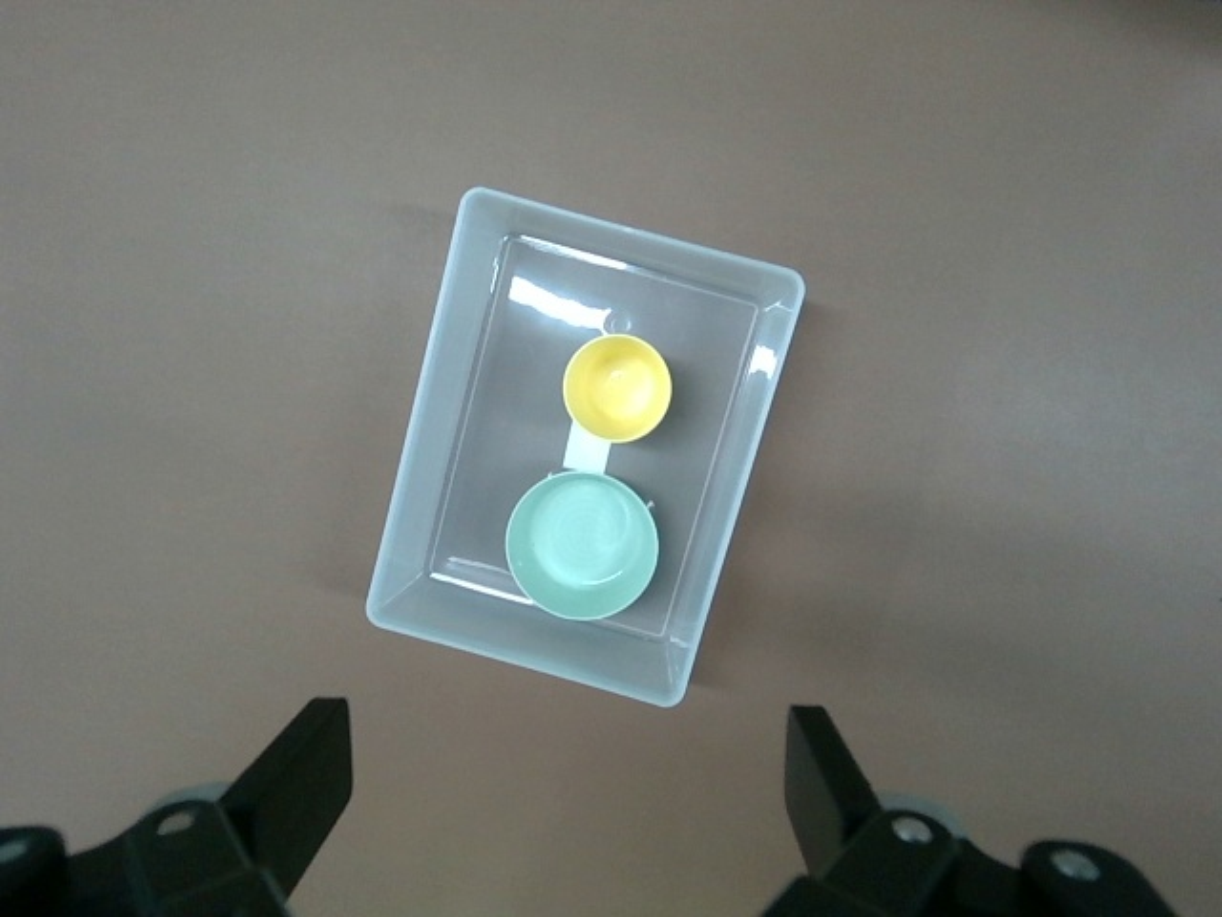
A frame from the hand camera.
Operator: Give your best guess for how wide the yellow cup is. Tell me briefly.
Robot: I'd say 0.078 meters.
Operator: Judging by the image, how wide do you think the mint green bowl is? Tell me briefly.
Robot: Something like 0.122 meters.
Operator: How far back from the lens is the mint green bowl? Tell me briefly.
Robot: I'd estimate 0.628 meters.
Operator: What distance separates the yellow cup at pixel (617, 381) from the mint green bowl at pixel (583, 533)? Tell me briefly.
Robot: approx 0.138 meters
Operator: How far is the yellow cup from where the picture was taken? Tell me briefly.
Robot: Roughly 0.570 meters from the viewpoint.
